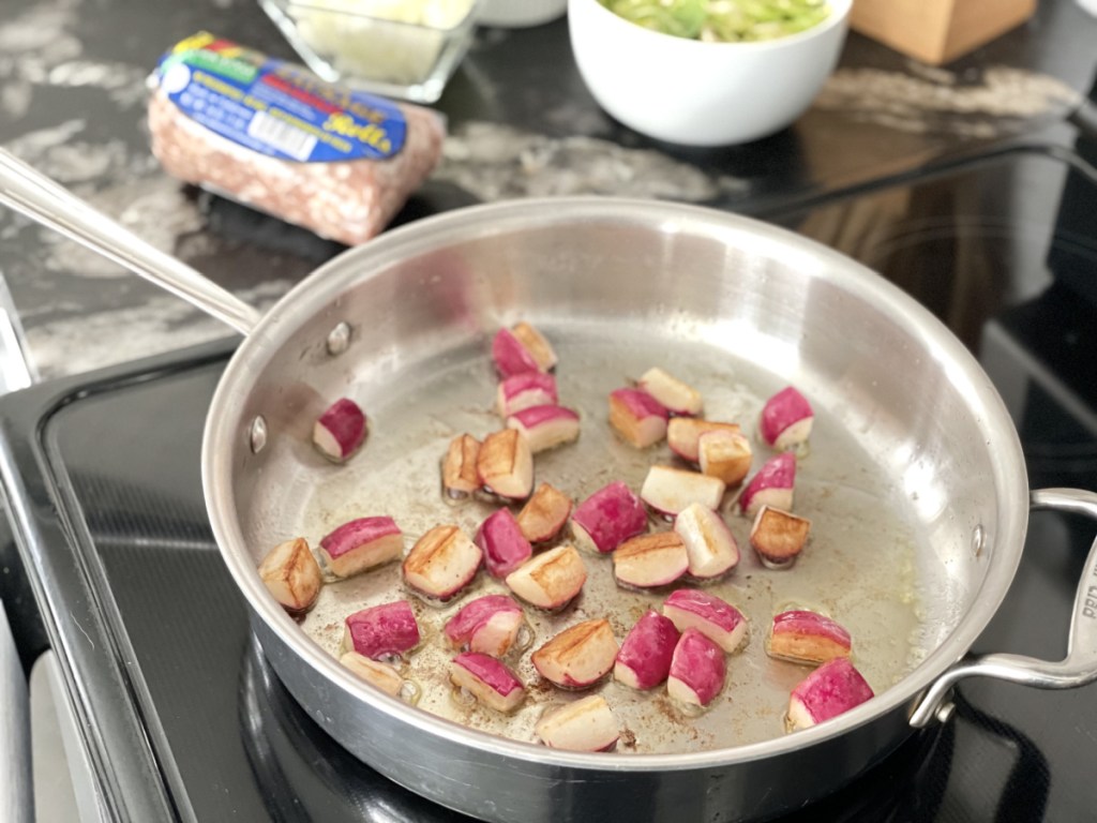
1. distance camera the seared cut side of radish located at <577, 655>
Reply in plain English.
Maybe 66.3 cm.
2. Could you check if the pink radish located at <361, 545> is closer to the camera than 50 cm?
no
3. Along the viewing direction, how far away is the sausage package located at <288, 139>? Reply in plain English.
It's 84.5 cm away.
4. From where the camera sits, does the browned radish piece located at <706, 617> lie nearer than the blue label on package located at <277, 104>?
yes
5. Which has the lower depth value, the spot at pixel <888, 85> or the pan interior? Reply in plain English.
Going with the pan interior.
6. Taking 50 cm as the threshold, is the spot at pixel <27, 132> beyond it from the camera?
yes
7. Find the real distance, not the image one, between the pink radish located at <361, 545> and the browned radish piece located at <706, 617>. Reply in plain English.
Best guess: 12.5 cm.
